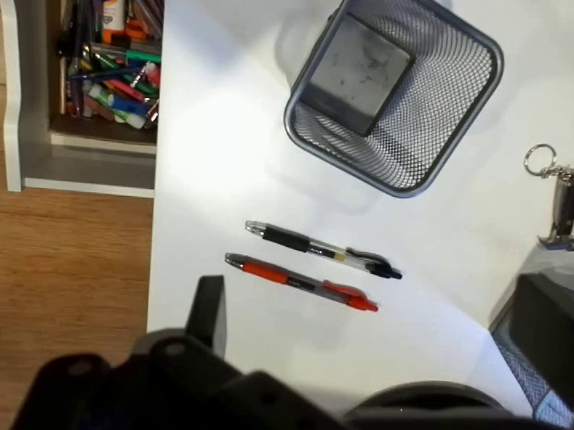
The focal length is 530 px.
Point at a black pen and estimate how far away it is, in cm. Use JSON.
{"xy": [370, 262], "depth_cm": 45.5}
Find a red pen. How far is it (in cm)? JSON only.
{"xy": [348, 295], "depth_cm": 46.5}
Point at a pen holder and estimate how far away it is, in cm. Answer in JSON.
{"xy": [399, 75], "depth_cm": 39.9}
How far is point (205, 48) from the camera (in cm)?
37.9
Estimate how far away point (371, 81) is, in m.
0.398
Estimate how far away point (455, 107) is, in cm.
41.2
